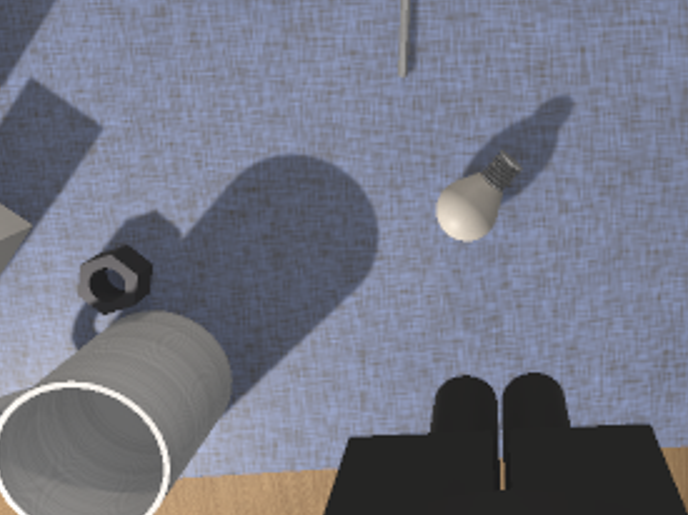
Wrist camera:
<question>Please compare point (291, 6) and the mug at (98, 441) and say which is nearer to the camera.</question>
<answer>point (291, 6)</answer>
<question>Range to the bulb at (476, 198)?</question>
<answer>334 millimetres</answer>
<question>Quick one: depth of the nut at (106, 288)?</question>
<answer>428 millimetres</answer>
<question>How far back from the lens is point (344, 351)?</question>
<answer>417 millimetres</answer>
<question>Could you tell me how far apart the nut at (106, 288) and point (291, 6) really are?</question>
<answer>198 millimetres</answer>
<question>Tell me the distance from the viewpoint to point (446, 63).</question>
<answer>341 millimetres</answer>
<question>Could you estimate how far point (161, 143) is from the camera?</question>
<answer>395 millimetres</answer>
<question>How far does point (141, 186) lie from the point of view of this shot?</question>
<answer>407 millimetres</answer>
